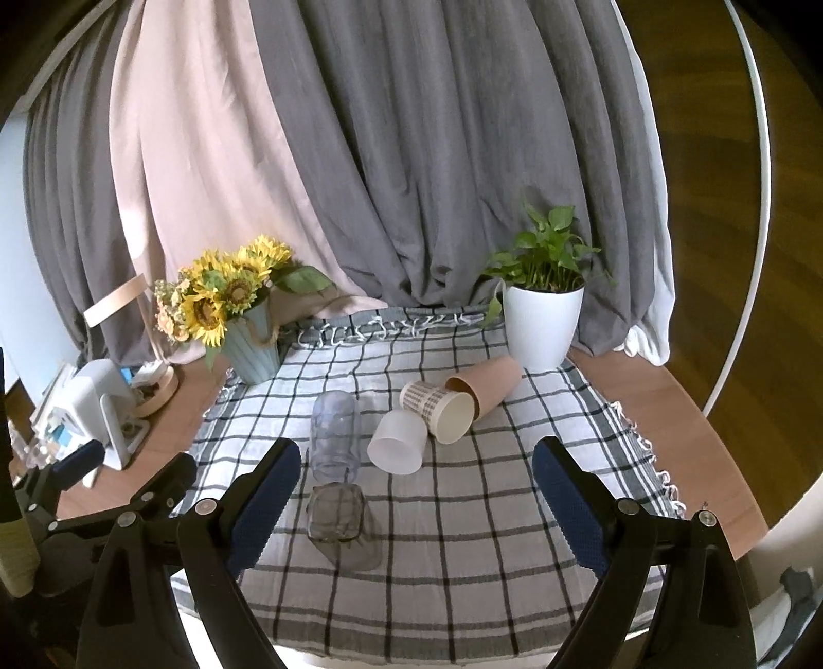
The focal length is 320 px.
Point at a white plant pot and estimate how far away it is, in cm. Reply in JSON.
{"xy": [541, 321], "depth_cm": 45.6}
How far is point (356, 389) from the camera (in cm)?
53.3
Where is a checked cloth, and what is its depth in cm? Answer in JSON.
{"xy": [478, 575], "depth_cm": 25.8}
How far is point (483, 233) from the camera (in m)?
0.57
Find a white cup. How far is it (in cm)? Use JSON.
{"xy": [395, 449], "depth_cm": 36.0}
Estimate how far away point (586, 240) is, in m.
0.47
